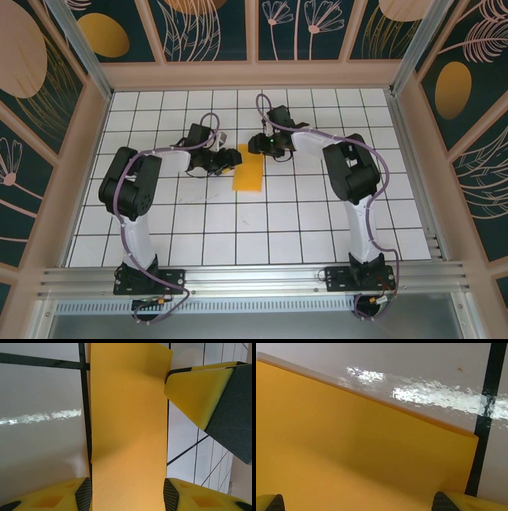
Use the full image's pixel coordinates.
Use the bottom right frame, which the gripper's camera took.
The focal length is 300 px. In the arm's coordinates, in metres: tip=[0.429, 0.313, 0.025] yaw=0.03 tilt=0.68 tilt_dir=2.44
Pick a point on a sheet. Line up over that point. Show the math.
Sheet: at (354, 463)
Where the gripper would land: (378, 496)
Error right in the image ≈ -0.010 m
Error up in the image ≈ 0.010 m
Image right, in the arm's axes = (cos(yaw), sin(yaw)) = (cos(0.03), sin(0.03)) = (1.000, 0.030)
Image up, in the arm's axes = (-sin(yaw), cos(yaw)) = (-0.030, 1.000)
Move = error right × image right + error up × image up = -0.010 × (1.000, 0.030) + 0.010 × (-0.030, 1.000) = (-0.010, 0.010) m
New position = tip + move = (0.429, 0.313) + (-0.010, 0.010) = (0.419, 0.323) m
Distance to move = √((-0.010)² + 0.010²) = 0.014 m
Already lined up (within 0.02 m)? 0.014 < 0.02, so yes
